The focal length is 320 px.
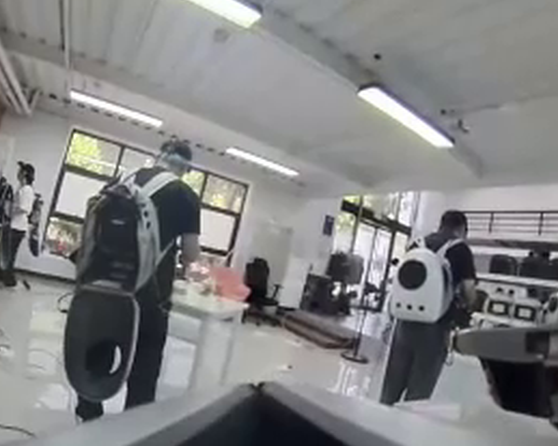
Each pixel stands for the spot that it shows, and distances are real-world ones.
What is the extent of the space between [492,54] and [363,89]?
3.393 feet

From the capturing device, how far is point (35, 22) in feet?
8.178

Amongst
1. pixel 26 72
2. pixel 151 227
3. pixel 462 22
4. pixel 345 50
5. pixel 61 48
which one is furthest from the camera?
pixel 26 72

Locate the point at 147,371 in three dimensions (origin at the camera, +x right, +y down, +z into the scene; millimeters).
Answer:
(-591, 685, 1329)

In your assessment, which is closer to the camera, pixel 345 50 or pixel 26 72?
pixel 345 50

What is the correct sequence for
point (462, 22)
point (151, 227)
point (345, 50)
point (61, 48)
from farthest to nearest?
point (61, 48)
point (345, 50)
point (462, 22)
point (151, 227)

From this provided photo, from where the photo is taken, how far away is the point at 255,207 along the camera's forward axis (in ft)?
17.492

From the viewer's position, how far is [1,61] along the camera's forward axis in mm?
2492

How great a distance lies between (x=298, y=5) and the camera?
208.7cm

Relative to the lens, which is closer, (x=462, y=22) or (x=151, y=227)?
(x=151, y=227)

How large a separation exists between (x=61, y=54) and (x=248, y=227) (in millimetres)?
3627

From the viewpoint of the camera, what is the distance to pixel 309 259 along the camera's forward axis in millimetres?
5749

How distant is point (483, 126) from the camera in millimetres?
3066

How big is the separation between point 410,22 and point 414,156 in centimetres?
235.4

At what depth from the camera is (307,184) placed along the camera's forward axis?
5.452 meters

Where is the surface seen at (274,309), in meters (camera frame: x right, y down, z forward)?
(-0.064, 1.546, 5.701)

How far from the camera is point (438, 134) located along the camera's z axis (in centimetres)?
276.7

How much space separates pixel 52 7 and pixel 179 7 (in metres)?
1.332

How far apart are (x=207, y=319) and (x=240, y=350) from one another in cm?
217.4

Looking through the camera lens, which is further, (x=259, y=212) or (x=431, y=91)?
(x=259, y=212)

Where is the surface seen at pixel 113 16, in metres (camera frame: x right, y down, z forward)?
(-1.465, -1.893, 2.420)

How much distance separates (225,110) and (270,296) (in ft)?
10.491

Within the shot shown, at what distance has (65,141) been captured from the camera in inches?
173.18
